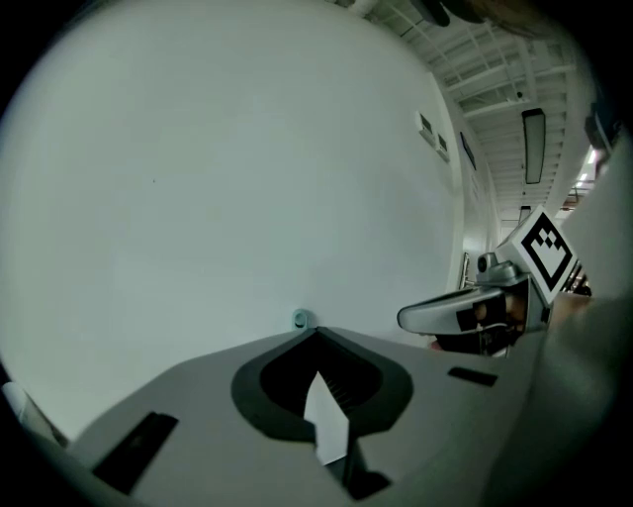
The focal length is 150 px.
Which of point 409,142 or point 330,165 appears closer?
point 330,165

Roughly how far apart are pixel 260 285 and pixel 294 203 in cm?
11.0

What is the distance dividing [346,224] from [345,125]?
0.568 feet

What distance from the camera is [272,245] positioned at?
6.89 inches

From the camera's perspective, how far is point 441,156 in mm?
370

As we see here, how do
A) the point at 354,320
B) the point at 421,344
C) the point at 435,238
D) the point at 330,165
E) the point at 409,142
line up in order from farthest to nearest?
the point at 421,344 → the point at 435,238 → the point at 409,142 → the point at 354,320 → the point at 330,165

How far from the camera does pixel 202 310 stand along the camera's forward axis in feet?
0.474

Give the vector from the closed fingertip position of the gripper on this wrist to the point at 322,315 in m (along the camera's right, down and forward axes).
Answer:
(0.000, 0.039, 0.104)

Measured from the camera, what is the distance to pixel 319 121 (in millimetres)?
184

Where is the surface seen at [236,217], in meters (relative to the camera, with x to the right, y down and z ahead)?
(-0.092, -0.041, 0.155)

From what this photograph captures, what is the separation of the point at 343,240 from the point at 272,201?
0.113m

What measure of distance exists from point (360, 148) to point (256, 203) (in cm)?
19.8

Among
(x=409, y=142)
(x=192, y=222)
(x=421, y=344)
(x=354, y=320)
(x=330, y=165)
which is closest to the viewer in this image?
(x=192, y=222)

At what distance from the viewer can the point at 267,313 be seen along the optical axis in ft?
0.586

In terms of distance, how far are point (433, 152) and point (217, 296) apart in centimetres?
63.5

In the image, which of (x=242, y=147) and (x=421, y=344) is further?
(x=421, y=344)

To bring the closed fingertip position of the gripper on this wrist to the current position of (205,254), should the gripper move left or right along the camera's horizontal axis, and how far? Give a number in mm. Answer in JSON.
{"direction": "left", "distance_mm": 133}

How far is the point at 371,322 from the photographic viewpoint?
0.262 metres

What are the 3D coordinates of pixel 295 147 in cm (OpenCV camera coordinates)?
(-3.0, -14.3, 17.4)

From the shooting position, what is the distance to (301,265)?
7.59 inches

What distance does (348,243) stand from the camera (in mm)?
222

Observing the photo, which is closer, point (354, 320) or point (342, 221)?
point (342, 221)

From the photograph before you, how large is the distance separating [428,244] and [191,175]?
1.581ft

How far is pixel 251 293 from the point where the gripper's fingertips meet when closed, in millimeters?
106

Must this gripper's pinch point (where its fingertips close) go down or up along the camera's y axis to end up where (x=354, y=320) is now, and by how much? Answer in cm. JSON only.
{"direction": "down", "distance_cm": 6.2}

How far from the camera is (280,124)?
161 millimetres

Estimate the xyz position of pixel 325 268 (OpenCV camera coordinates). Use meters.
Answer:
(0.012, 0.021, 0.209)
